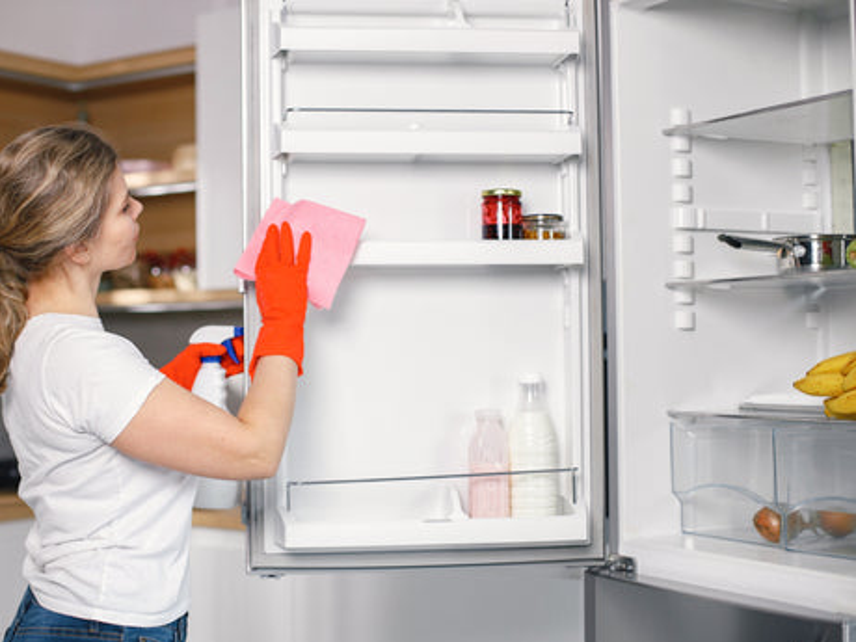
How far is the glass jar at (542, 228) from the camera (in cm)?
148.5
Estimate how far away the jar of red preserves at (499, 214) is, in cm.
147.9
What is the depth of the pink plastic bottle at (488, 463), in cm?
151.1
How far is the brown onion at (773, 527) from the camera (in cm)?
149.9
